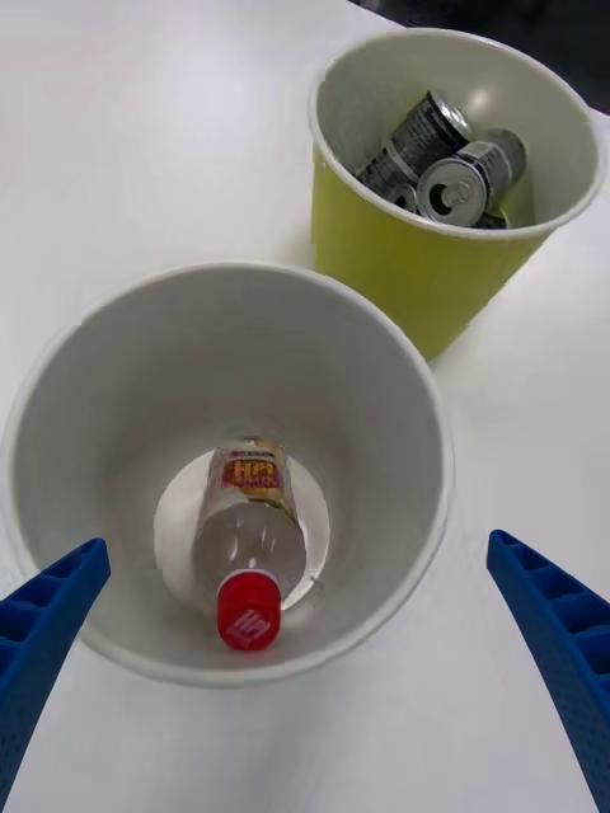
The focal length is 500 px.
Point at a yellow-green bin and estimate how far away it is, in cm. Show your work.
Pixel: (432, 283)
Edges: (330, 65), (525, 260)
Size in the image = √((525 - 330)² + (260 - 65)²) = 276 px
Actual size ≈ 19.5 cm
Depth = focal length × actual size / size in the image = 500 × 19.5 / 276 = 35.3 cm
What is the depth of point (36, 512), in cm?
22.1
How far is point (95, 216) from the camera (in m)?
0.541
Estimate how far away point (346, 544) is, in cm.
36.3
